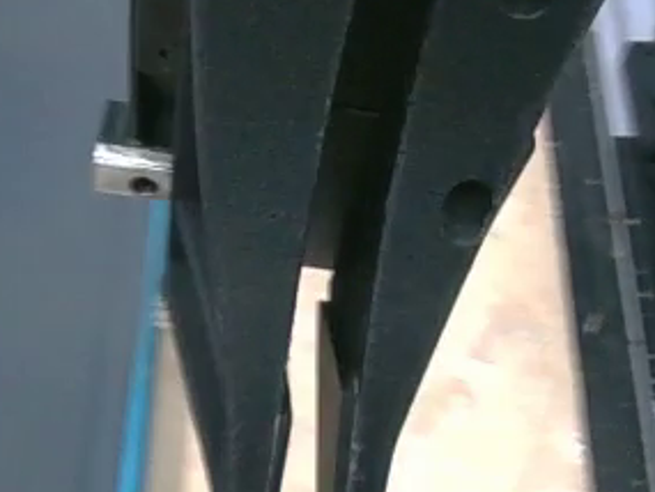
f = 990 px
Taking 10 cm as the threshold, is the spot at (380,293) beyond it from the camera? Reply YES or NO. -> YES.
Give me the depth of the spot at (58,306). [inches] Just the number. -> 17.9
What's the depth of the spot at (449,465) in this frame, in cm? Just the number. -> 46.1
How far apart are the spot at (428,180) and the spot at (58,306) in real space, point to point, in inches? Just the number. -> 13.5
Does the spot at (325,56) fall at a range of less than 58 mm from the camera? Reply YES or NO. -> NO.
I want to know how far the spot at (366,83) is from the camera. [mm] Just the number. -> 140
